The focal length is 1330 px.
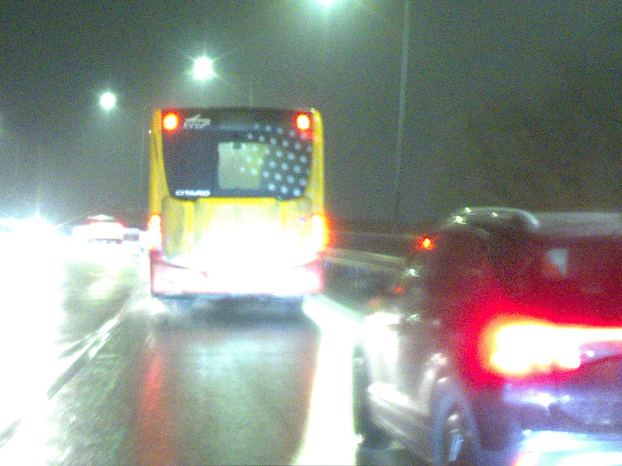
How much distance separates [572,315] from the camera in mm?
5199

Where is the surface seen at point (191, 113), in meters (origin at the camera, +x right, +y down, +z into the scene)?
(-1.66, -1.65, 18.40)

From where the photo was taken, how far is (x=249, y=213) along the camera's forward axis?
727 inches

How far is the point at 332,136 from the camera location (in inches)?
732

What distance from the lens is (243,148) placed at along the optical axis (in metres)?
18.5

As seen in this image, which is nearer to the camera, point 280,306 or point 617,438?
point 617,438

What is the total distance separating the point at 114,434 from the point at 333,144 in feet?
31.5

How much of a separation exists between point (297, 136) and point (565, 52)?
2193 centimetres

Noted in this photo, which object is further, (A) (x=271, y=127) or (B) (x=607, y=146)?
(B) (x=607, y=146)

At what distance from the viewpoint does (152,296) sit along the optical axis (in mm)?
18555

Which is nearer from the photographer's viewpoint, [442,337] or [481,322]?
[481,322]

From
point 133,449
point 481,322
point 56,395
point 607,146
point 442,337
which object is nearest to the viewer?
point 481,322

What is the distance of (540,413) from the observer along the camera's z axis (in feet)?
17.1

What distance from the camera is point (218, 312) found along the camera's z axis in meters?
18.5

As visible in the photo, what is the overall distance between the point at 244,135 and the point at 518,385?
13514 mm

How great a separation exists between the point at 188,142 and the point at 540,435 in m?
13.7

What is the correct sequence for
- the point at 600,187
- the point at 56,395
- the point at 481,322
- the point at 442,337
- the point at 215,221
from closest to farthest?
1. the point at 481,322
2. the point at 442,337
3. the point at 56,395
4. the point at 215,221
5. the point at 600,187

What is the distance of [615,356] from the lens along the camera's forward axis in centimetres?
515

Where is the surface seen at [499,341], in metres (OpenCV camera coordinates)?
(0.80, 0.46, 5.68)

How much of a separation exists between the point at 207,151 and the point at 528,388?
44.3ft

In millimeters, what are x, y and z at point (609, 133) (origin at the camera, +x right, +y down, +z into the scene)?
(8529, -2821, 38265)

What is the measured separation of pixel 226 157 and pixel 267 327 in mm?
2412

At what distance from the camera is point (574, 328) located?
5.21 metres
